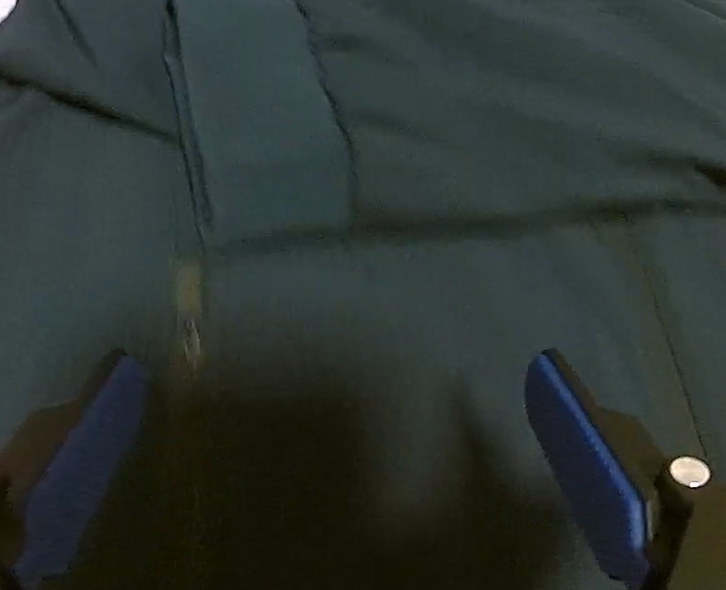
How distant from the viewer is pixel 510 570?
142 millimetres

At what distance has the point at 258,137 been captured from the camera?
0.161 m

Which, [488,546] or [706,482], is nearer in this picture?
[706,482]

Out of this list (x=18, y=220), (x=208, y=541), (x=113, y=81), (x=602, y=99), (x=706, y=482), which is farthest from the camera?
(x=602, y=99)

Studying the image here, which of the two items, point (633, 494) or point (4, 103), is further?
point (4, 103)

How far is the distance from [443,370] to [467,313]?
0.070 feet

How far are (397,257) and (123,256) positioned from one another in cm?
8.5

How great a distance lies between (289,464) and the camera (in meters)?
0.145

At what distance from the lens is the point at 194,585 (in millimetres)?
125

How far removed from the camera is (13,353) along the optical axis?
0.135 meters

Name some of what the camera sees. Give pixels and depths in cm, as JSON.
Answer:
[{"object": "dark teal jacket", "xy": [422, 133], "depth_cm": 17.4}]

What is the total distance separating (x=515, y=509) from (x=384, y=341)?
2.50 inches

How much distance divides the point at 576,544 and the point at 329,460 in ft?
0.253

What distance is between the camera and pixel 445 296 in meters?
0.177

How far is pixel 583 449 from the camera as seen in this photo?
90 millimetres

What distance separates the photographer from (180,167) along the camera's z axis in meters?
0.175

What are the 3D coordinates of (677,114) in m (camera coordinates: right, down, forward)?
(0.134, -0.070, 0.202)

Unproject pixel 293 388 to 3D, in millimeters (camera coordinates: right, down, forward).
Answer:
(-19, 26, 154)
